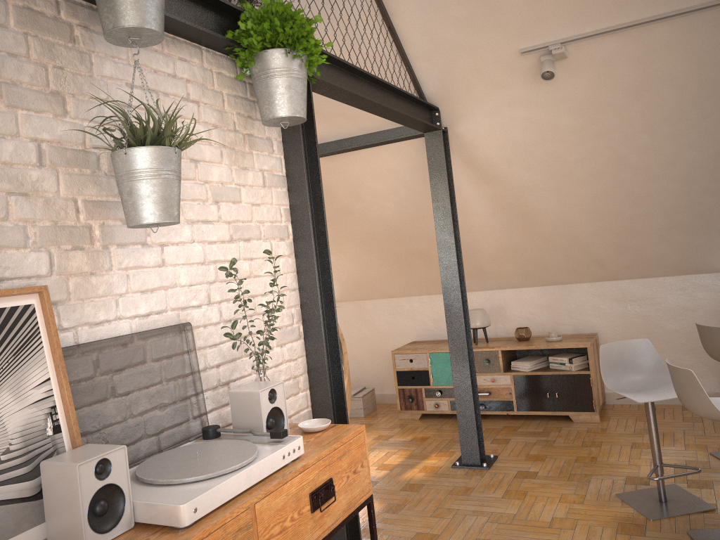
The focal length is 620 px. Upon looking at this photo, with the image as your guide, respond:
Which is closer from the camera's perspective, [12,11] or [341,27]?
[12,11]

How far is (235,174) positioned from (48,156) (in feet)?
2.61

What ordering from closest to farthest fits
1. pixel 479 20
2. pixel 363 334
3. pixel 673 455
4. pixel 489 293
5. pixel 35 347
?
pixel 35 347, pixel 479 20, pixel 673 455, pixel 489 293, pixel 363 334

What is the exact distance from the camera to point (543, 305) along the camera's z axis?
574 cm

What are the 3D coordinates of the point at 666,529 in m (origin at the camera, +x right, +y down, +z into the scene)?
(1.53, 1.43, 3.12)

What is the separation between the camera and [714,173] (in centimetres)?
431

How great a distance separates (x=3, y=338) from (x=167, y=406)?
1.91ft

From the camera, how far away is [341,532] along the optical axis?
102 inches

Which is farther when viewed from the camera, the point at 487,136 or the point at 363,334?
the point at 363,334

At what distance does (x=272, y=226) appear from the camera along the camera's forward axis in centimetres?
254

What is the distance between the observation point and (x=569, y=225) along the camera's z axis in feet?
16.5

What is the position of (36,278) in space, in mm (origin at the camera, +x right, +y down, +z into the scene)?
(-819, 87, 1576)

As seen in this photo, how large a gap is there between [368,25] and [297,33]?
4.78 feet

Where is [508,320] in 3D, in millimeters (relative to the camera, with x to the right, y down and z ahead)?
(1399, 725, 5887)

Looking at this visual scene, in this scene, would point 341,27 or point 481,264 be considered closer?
point 341,27

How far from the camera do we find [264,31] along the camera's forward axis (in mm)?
2264

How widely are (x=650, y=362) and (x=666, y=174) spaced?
149 cm

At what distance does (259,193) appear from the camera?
8.14 ft

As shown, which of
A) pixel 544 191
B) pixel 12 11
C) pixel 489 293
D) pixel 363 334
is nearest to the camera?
pixel 12 11

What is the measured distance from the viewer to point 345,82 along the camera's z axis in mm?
3195

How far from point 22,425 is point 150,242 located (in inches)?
26.8

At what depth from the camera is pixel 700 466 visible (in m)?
3.87

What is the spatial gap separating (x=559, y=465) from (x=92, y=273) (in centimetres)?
349
